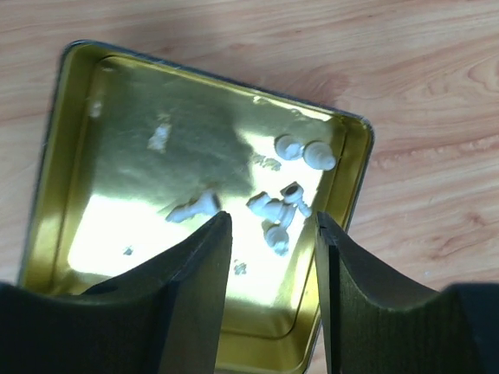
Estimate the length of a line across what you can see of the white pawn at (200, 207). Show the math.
True span ≈ 3.2 cm
Edges: (175, 222), (217, 198)
Span in pixels = √((217 − 175)² + (222 − 198)²) = 48 px
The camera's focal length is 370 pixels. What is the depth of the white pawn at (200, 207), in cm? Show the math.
Distance = focal length × true span ÷ span in pixels = 370 × 3.2 ÷ 48 = 24.7 cm
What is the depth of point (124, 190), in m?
0.244
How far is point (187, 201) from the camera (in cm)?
25.1
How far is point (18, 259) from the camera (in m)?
0.242
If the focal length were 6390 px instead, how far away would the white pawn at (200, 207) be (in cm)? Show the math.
Distance = focal length × true span ÷ span in pixels = 6390 × 3.2 ÷ 48 = 426.0 cm
